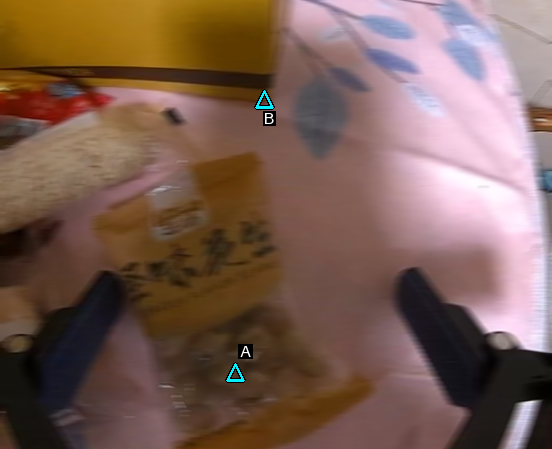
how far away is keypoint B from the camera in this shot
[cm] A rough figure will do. 14cm
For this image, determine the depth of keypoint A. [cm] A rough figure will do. 9cm
